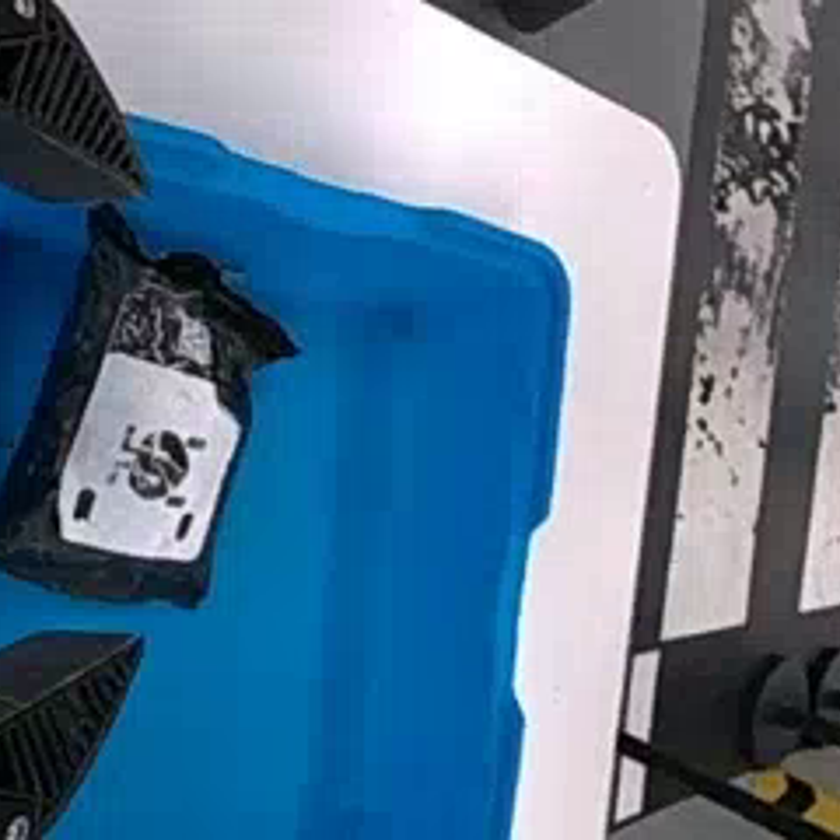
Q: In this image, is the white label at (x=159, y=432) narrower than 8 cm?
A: Yes
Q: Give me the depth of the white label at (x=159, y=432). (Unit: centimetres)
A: Along the camera's viewing axis, the white label at (x=159, y=432) is 25.7 cm out.
